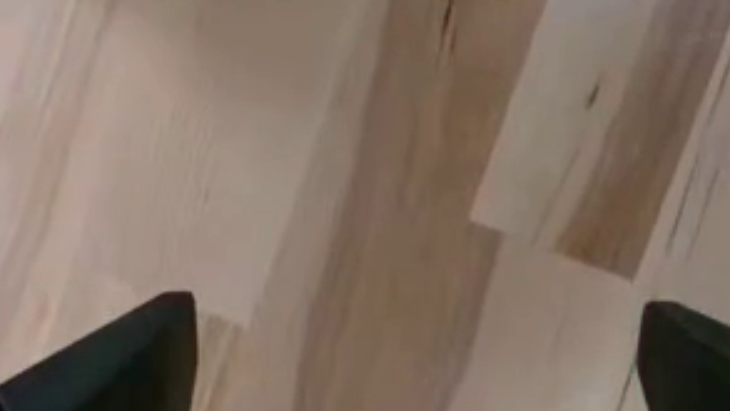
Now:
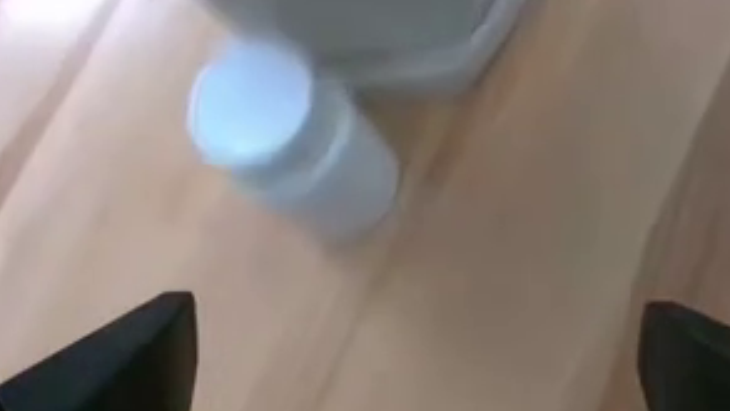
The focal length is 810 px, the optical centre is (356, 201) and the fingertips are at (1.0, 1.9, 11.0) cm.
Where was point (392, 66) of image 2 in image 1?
out of view
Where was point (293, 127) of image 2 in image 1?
out of view
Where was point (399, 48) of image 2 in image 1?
out of view
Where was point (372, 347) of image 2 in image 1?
[123, 56]
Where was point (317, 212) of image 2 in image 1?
out of view
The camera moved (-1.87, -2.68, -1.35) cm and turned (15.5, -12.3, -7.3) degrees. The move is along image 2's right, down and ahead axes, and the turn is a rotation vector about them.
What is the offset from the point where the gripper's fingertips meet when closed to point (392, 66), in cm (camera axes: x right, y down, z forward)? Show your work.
In image 1: out of view, so can't triangulate
Depth by eye ≈ 24.6 cm
Right of the camera = (x − centre x) × depth / focal length = (392 − 356) × 24.6 / 810 = 1.1 cm
Down from the camera = (y − centre y) × depth / focal length = (66 − 201) × 24.6 / 810 = -4.1 cm
From the fingertips = (right, down, depth) − fingertips = (1.1, -4.1, 24.6) − (1.0, 1.9, 11.0) = (0.1, -6.0, 13.6) cm
Between the fingers? no
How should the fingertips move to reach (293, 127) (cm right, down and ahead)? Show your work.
In image 1: out of view, so can't triangulate
Depth by eye ≈ 20.1 cm
Right of the camera = (x − centre x) × depth / focal length = (293 − 356) × 20.1 / 810 = -1.6 cm
Down from the camera = (y − centre y) × depth / focal length = (127 − 201) × 20.1 / 810 = -1.8 cm
From the fingertips = (right, down, depth) − fingertips = (-1.6, -1.8, 20.1) − (1.0, 1.9, 11.0) = (-2.6, -3.7, 9.1) cm
Between the fingers? no
